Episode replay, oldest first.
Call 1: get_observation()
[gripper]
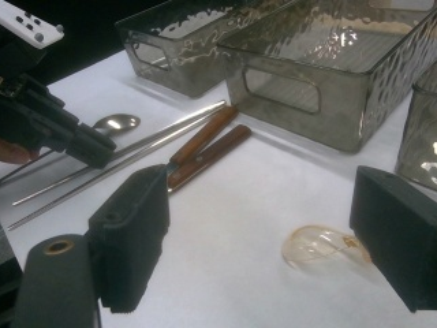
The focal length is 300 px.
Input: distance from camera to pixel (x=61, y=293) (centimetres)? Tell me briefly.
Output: Looking through the camera, pixel (x=61, y=293) is about 5.2 cm away.
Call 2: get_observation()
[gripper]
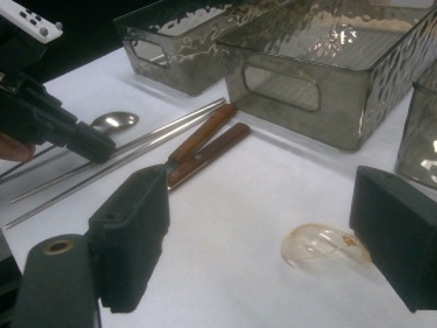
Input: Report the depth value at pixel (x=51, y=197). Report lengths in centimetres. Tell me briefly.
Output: The camera is separated from pixel (x=51, y=197) by 28.8 cm.
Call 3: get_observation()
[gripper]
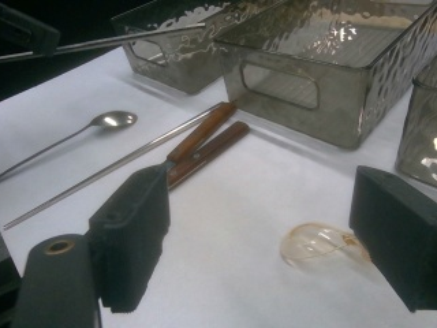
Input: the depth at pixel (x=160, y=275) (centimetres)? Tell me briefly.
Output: The photo places pixel (x=160, y=275) at a depth of 20.2 cm.
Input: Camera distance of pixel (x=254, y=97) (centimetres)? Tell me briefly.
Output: Pixel (x=254, y=97) lies at roughly 29.2 cm from the camera.
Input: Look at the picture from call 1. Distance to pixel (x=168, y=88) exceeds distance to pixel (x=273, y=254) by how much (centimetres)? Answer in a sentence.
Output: The depth gap between pixel (x=273, y=254) and the farther pixel (x=168, y=88) is 20.5 cm.
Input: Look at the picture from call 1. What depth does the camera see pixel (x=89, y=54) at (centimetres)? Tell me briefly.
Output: The camera depth at pixel (x=89, y=54) is 81.2 cm.
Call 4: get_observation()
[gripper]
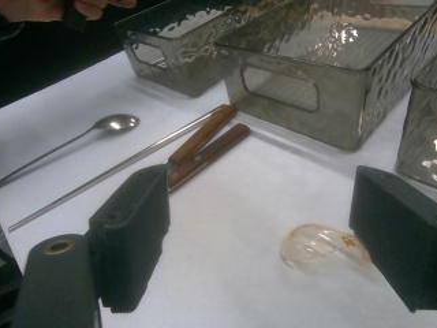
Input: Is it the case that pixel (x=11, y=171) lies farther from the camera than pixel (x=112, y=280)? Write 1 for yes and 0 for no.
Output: 1
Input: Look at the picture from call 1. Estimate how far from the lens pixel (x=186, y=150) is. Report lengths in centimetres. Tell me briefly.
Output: The photo places pixel (x=186, y=150) at a depth of 28.1 cm.
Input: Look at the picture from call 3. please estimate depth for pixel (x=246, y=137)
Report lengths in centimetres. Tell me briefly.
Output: Measured from the camera, pixel (x=246, y=137) is 28.9 cm away.
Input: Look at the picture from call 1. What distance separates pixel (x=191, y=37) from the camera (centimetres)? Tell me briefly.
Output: Pixel (x=191, y=37) appears at a camera distance of 33.1 cm.
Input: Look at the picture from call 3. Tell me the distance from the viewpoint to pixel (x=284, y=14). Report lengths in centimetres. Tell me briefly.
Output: From the lens, pixel (x=284, y=14) is about 34.4 cm away.
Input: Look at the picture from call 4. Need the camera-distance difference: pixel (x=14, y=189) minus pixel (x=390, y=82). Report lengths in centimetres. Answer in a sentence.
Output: Along the optical axis, pixel (x=14, y=189) is offset behind pixel (x=390, y=82) by 7.9 cm.
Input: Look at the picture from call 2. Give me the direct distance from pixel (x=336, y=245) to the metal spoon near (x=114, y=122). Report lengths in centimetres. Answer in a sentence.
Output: As the crow flies, pixel (x=336, y=245) to the metal spoon near (x=114, y=122) is 27.3 cm.
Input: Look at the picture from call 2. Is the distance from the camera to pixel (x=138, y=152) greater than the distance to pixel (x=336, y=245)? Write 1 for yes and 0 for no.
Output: 1
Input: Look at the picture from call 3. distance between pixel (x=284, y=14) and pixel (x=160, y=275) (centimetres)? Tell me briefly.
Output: Going straight from pixel (x=284, y=14) to pixel (x=160, y=275) covers 31.1 cm.
